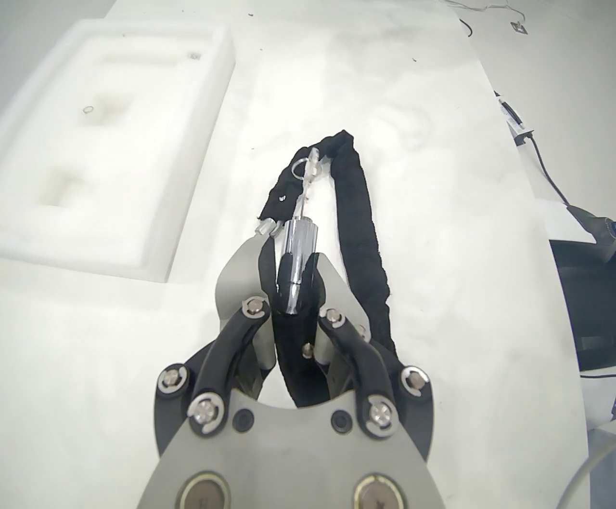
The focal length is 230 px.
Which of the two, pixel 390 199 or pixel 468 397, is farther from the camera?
pixel 390 199

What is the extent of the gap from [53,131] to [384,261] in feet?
1.13

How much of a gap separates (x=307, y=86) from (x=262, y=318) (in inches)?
12.33

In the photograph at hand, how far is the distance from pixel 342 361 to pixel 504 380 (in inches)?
8.69

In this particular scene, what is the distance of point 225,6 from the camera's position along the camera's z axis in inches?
13.05

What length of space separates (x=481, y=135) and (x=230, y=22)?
0.39m

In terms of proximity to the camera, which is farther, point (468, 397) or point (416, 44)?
point (416, 44)

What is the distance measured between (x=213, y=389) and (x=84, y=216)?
0.20 metres

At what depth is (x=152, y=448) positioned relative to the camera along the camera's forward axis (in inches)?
6.35

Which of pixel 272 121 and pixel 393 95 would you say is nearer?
pixel 272 121

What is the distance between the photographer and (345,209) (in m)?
0.23

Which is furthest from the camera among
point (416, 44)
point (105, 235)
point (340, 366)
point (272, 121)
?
point (416, 44)

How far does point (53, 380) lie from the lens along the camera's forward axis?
0.17 metres

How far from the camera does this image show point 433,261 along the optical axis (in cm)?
22.2

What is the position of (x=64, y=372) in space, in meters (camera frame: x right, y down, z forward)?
(-0.186, 0.092, 0.171)

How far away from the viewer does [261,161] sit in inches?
9.64

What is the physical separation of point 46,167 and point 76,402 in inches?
7.99

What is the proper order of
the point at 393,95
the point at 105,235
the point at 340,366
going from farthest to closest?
the point at 393,95 > the point at 105,235 > the point at 340,366

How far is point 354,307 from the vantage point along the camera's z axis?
9.5 centimetres

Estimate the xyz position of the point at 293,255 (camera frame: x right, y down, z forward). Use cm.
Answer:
(-0.1, -0.1, 11.7)

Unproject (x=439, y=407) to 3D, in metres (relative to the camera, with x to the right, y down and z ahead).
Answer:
(0.120, 0.123, 0.183)

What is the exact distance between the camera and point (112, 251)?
16.3 centimetres

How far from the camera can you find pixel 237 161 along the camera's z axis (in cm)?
24.3
